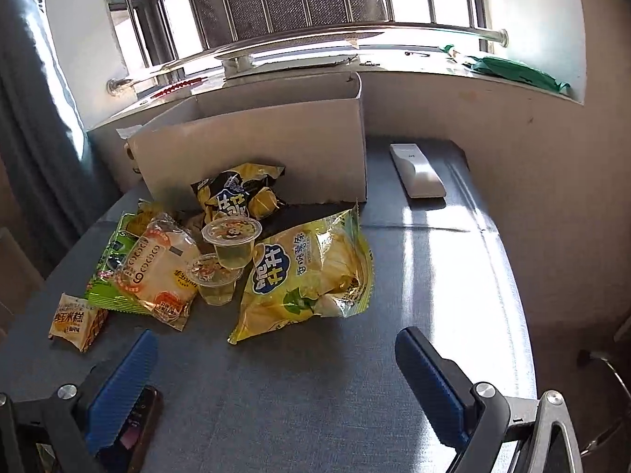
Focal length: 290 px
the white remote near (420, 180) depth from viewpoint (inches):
11.3
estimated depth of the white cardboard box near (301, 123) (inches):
10.4
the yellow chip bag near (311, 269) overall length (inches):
3.9
